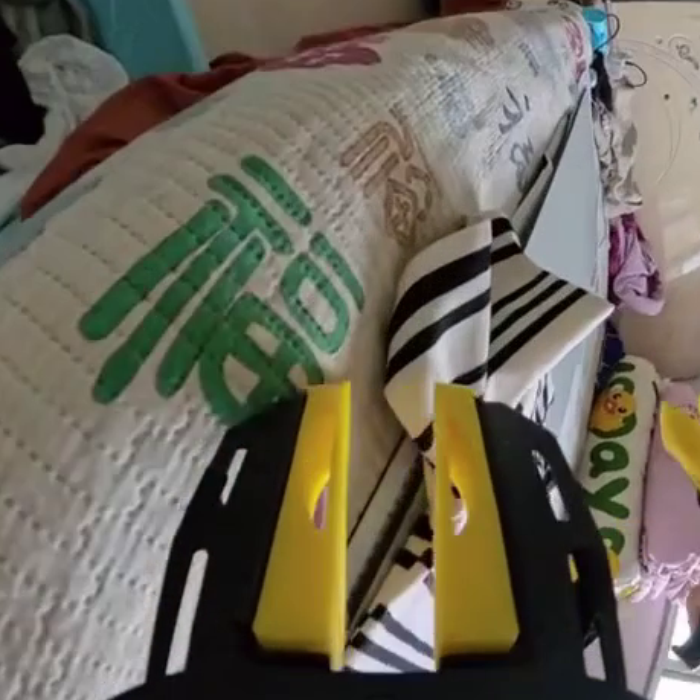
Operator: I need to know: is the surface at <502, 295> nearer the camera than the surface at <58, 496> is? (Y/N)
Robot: N.
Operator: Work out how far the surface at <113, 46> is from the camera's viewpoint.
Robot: 31.9 cm.
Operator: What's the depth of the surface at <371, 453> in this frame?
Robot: 19.3 cm.
